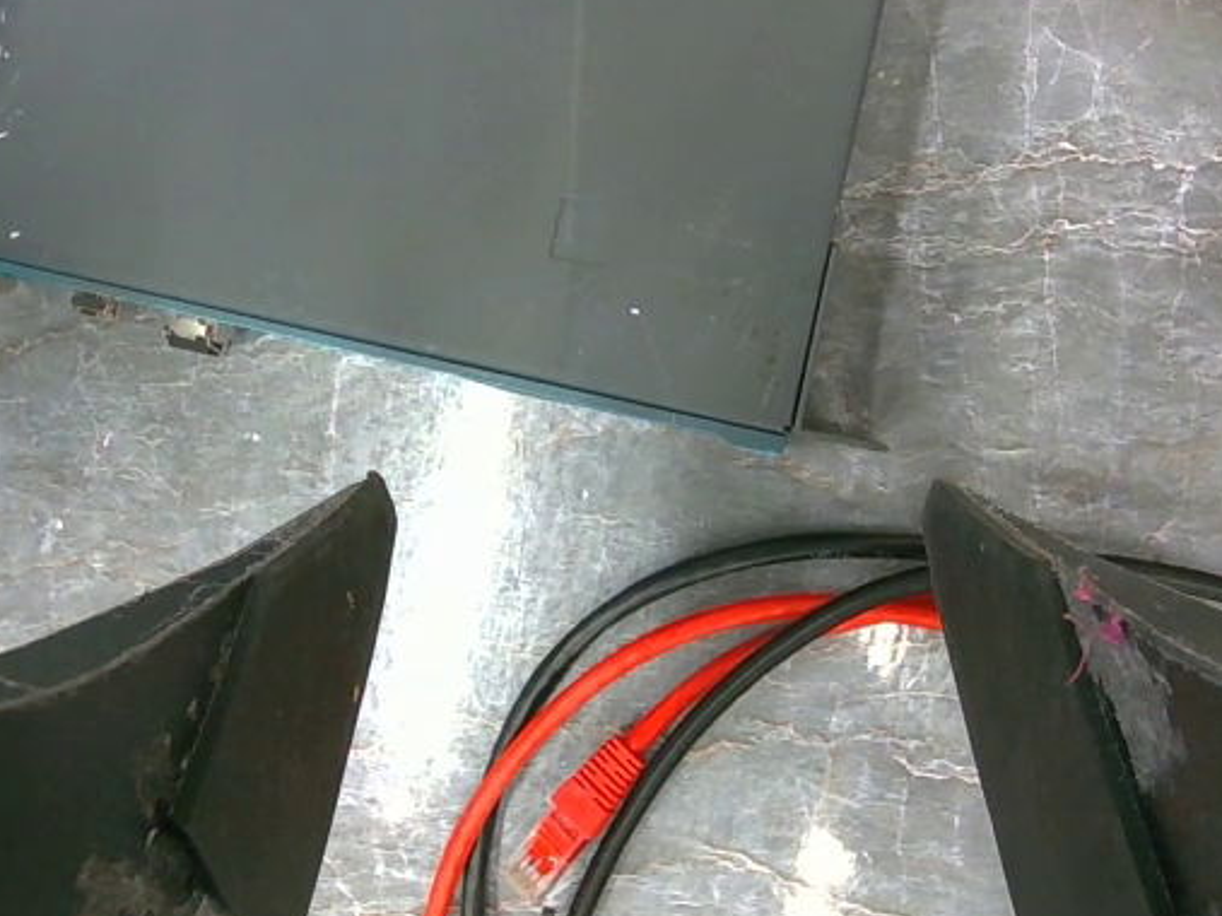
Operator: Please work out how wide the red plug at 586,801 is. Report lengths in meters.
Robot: 0.014 meters
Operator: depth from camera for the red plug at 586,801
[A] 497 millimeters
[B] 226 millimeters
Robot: [B]
